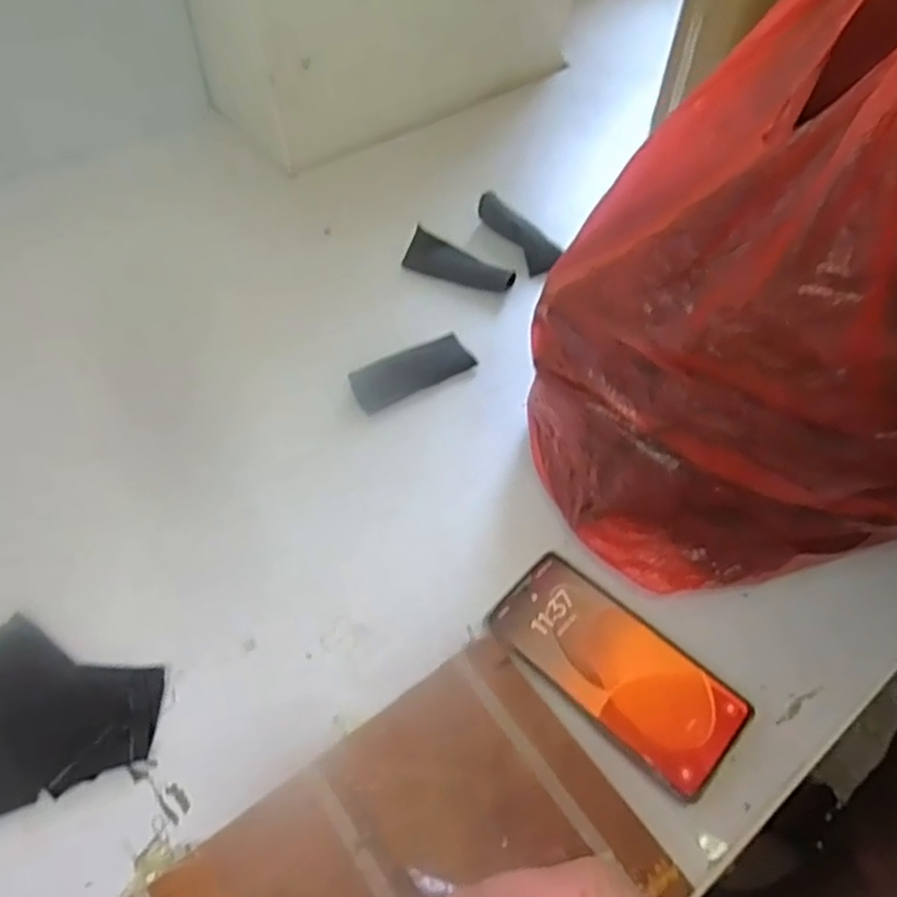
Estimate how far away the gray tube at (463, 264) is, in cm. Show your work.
Opposite edges: (409, 243), (506, 291)
Actual span across the view ≈ 10.1 cm
Span in pixels = √((506 - 409)² + (291 - 243)²) = 108 px
Focal length ≈ 720 px
Depth = focal length × actual span / span in pixels = 720 × 10.1 / 108 = 67.3 cm
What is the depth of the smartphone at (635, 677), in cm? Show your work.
Opposite edges: (511, 588), (724, 757)
Actual span across the view ≈ 17.1 cm
Span in pixels = √((724 - 511)² + (757 - 588)²) = 272 px
Depth = focal length × actual span / span in pixels = 720 × 17.1 / 272 = 45.3 cm
